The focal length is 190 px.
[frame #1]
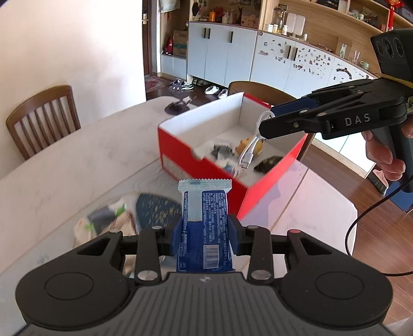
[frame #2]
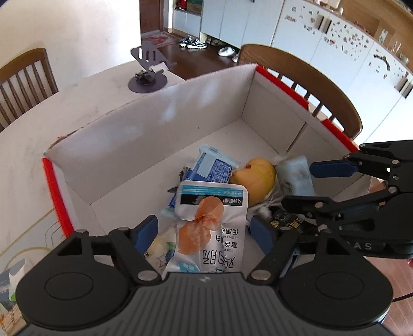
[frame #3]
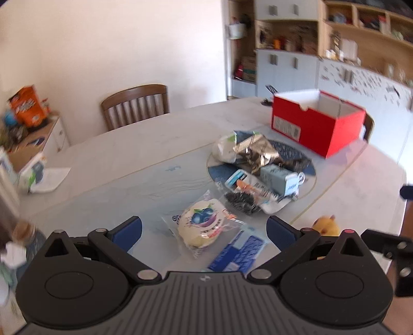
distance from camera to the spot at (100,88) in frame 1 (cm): 104.5
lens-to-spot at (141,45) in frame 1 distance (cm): 106.9
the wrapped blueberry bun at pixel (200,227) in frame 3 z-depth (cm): 23.9
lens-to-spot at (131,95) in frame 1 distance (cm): 127.4
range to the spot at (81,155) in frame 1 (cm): 43.4
